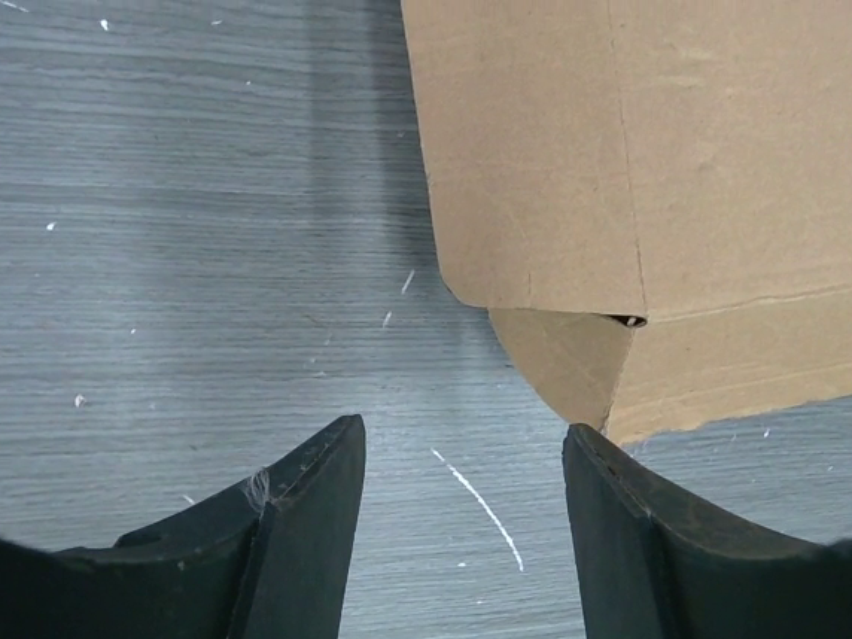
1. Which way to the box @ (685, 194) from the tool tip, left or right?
right
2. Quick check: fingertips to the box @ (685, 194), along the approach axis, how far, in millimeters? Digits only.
65
